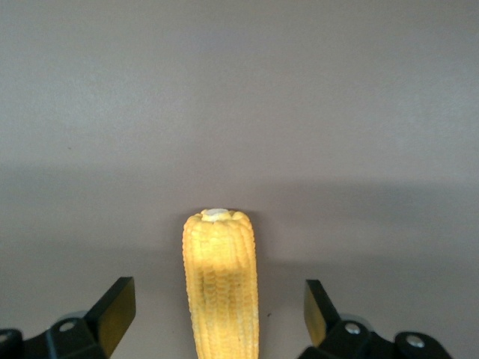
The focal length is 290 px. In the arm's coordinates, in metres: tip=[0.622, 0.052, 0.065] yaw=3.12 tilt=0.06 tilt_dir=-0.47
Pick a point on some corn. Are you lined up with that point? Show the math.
Corn: at (218, 237)
Where the gripper would land: (226, 268)
Gap right in the picture ~ -0.005 m
Gap up in the picture ~ 0.021 m
Picture right, in the arm's axes = (cos(yaw), sin(yaw)) = (cos(3.12), sin(3.12)) = (-1.000, 0.022)
Picture up, in the arm's axes = (-sin(yaw), cos(yaw)) = (-0.022, -1.000)
Move = gap right * picture right + gap up * picture up = -0.005 * (-1.000, 0.022) + 0.021 * (-0.022, -1.000) = (0.005, -0.021) m
Target = tip + move = (0.622, 0.052) + (0.005, -0.021) = (0.627, 0.031) m
Distance to move = sqrt(0.005**2 + (-0.021)**2) = 0.022 m
Lined up (within 0.02 m)? 0.022 >= 0.02, so no
